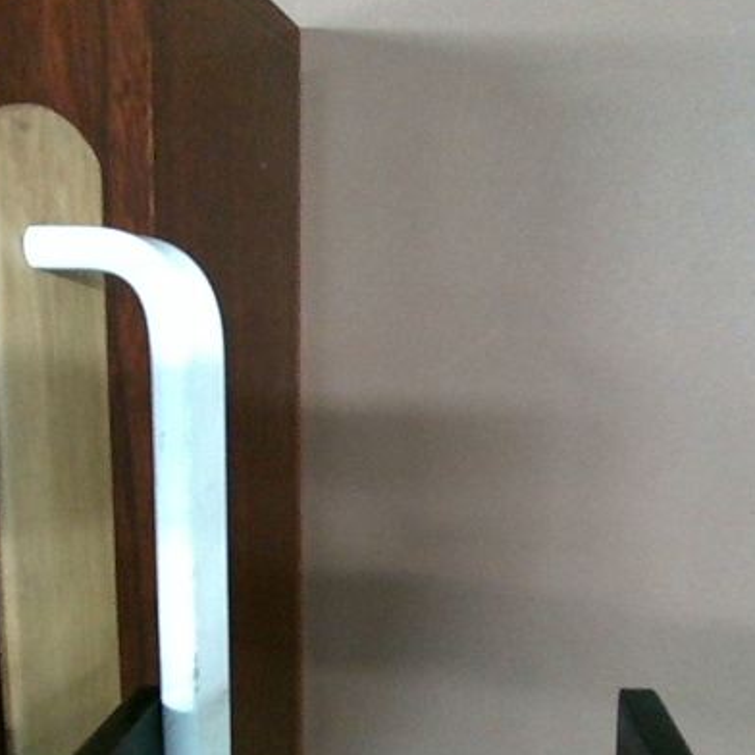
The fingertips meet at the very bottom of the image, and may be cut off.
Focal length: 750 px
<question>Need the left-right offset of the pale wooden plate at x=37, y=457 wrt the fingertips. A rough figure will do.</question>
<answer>0.07 meters to the left</answer>
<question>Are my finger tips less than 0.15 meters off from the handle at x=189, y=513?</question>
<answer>yes</answer>
